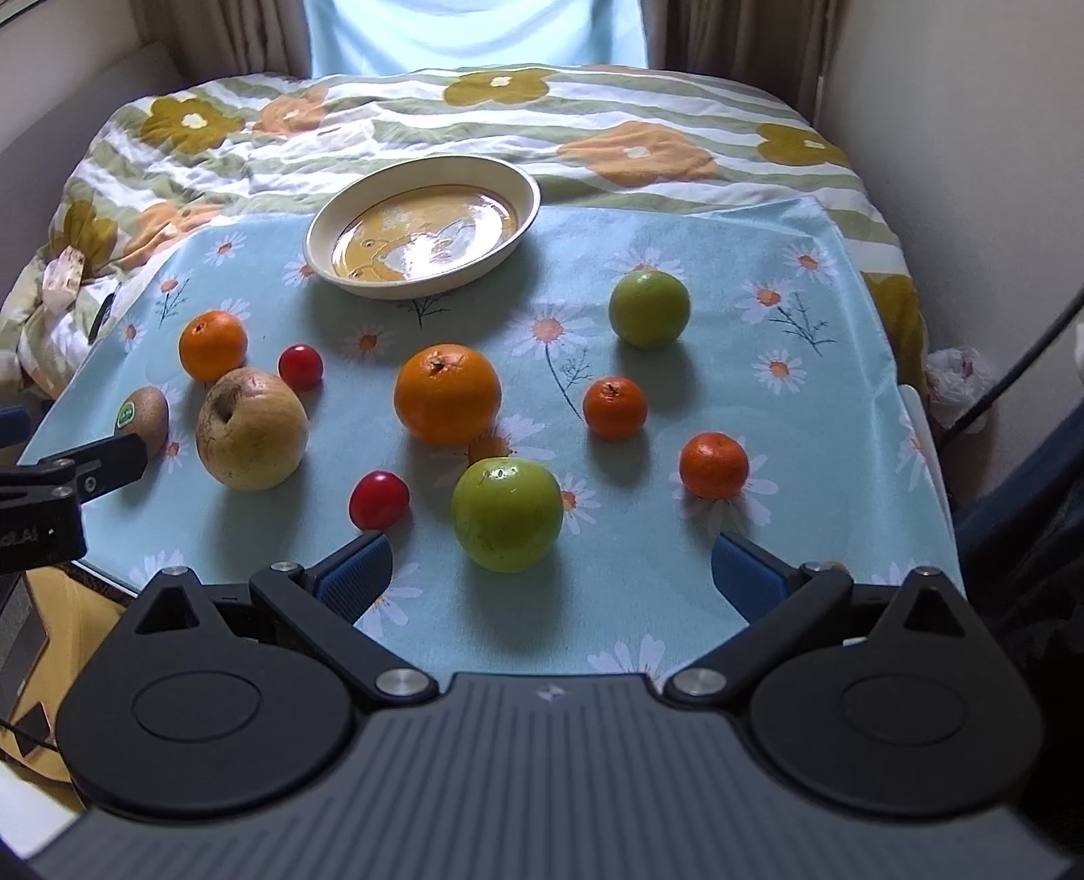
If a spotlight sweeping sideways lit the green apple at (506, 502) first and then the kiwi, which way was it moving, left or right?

left

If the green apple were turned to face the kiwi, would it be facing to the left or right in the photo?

left

